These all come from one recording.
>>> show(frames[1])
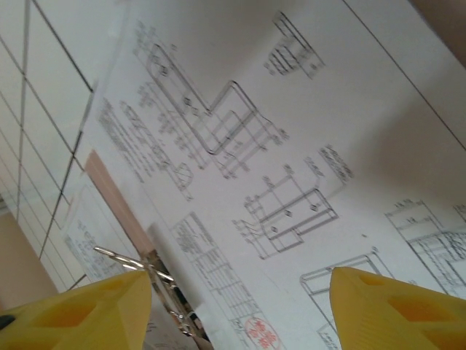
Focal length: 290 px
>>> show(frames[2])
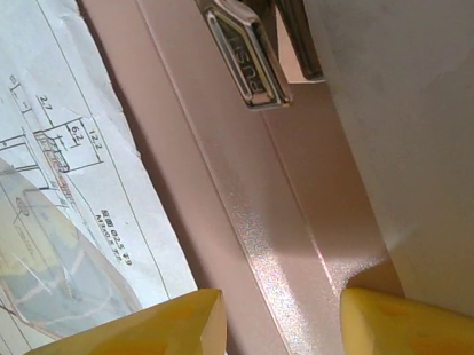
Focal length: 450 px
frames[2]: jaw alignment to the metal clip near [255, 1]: 5 millimetres left, 61 millimetres up.
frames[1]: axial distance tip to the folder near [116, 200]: 155 millimetres.
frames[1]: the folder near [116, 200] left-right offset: 107 millimetres left.
